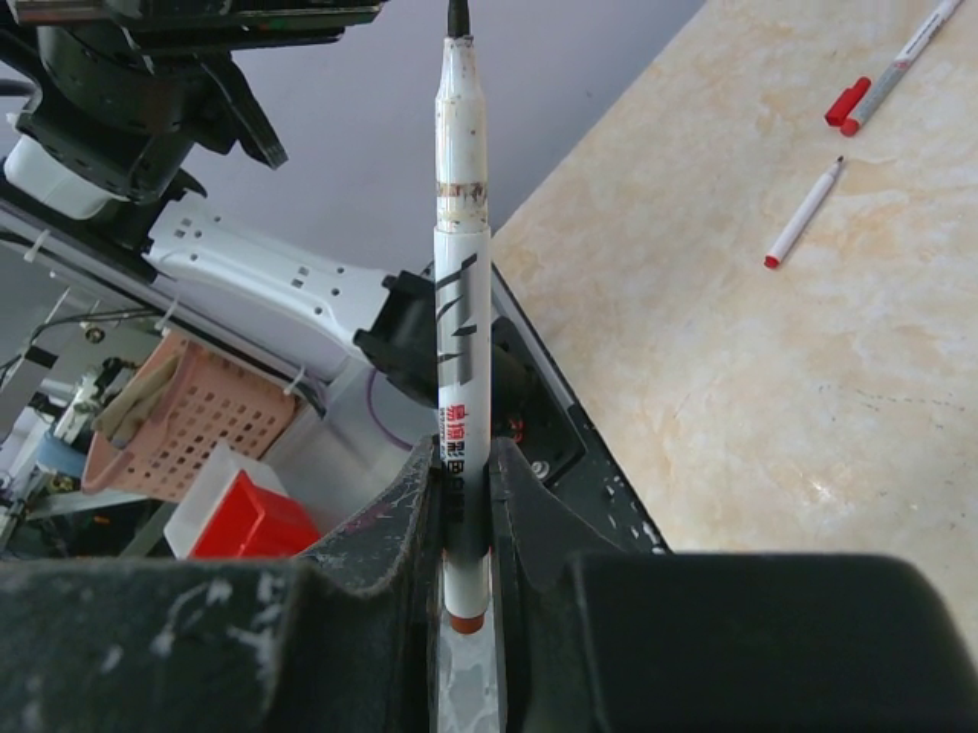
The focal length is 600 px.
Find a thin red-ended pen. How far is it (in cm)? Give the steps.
Pixel: (804, 214)
Opposite edges: (768, 268), (842, 156)
Apparent size = √((842 − 768)² + (268 − 156)²) = 134 px
True size ≈ 9.1 cm
Depth = focal length × true size / apparent size = 600 × 9.1 / 134 = 40.7 cm
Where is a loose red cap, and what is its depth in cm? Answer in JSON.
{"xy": [845, 100], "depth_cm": 40.6}
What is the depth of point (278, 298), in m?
0.433
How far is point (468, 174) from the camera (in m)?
0.097
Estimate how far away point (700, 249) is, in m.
0.454
